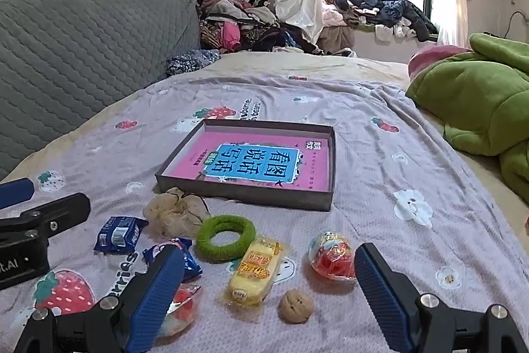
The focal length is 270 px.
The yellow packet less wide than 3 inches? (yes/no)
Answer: Yes.
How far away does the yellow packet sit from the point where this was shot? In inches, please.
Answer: The depth at the yellow packet is 10.6 inches.
